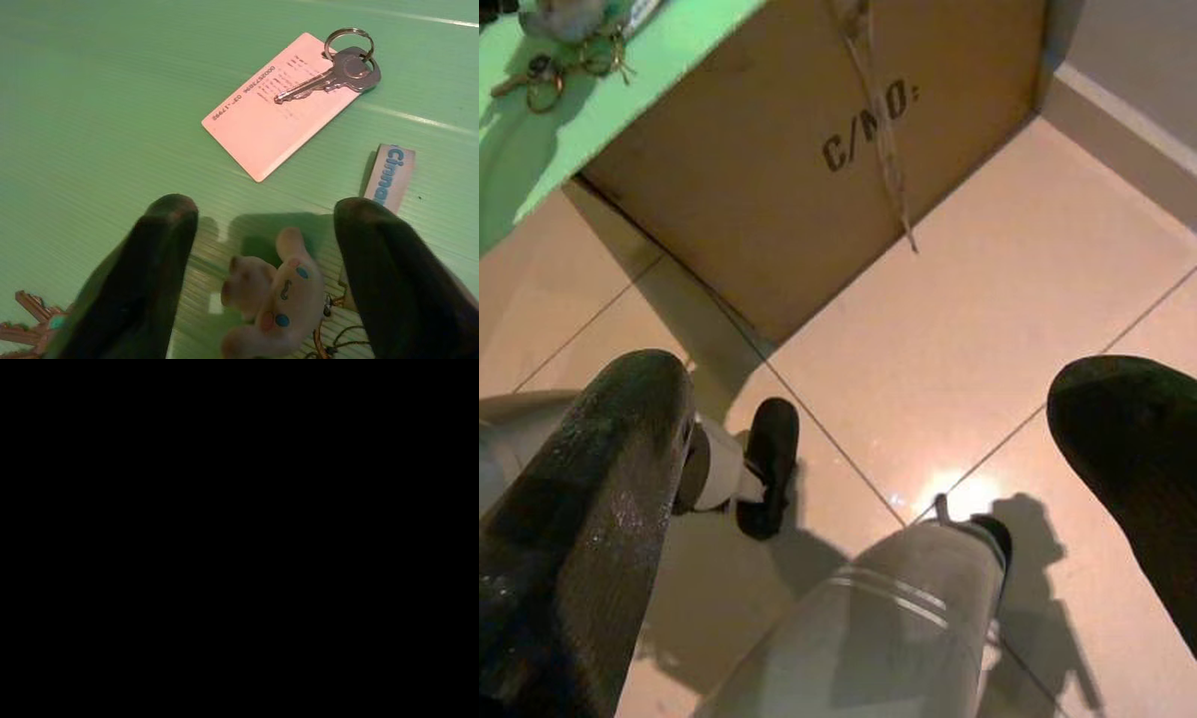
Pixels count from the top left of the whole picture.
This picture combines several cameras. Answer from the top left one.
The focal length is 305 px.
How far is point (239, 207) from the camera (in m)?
0.146
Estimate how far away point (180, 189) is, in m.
0.156
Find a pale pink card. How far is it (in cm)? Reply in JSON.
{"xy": [281, 108], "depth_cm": 15.3}
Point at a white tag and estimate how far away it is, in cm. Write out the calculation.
Location: (389, 172)
Edges: (371, 169), (408, 183)
Apparent size = sqrt((408 - 371)^2 + (183 - 169)^2) = 40 px
Actual size ≈ 1.6 cm
Distance from the camera = focal length * actual size / apparent size = 305 * 1.6 / 40 = 12.2 cm
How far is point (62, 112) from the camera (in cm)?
19.4
